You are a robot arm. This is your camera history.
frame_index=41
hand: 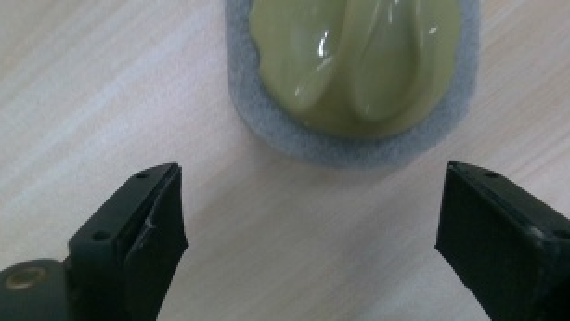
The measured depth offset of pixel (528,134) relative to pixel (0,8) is 2.4 cm.
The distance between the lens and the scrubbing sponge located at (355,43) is 9.9 cm.
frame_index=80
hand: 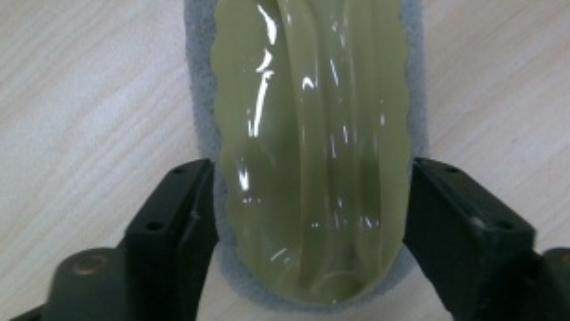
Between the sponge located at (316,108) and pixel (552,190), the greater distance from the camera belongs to pixel (552,190).
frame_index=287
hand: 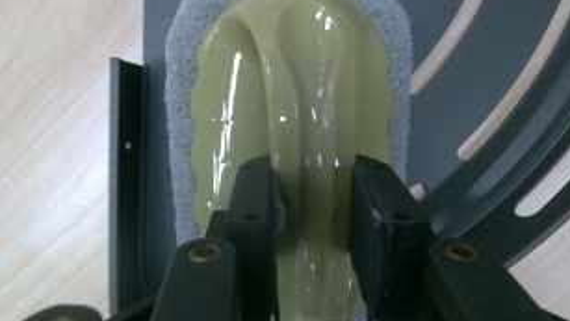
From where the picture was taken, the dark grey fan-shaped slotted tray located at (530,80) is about 18.8 cm away.
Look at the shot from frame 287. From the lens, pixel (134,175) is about 16.6 cm away.
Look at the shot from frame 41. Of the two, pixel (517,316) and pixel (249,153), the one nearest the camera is pixel (517,316).
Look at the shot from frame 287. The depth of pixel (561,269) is 20.6 cm.
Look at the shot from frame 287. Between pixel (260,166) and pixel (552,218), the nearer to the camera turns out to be pixel (260,166).
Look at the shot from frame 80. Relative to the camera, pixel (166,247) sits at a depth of 7.0 cm.
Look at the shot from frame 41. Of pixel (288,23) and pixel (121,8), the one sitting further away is pixel (121,8).
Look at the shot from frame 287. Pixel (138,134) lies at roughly 16.9 cm from the camera.
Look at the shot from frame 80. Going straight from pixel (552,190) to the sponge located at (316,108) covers 13.7 cm.
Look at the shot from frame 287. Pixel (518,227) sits 17.1 cm from the camera.
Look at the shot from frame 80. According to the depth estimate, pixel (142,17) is 14.4 cm from the camera.
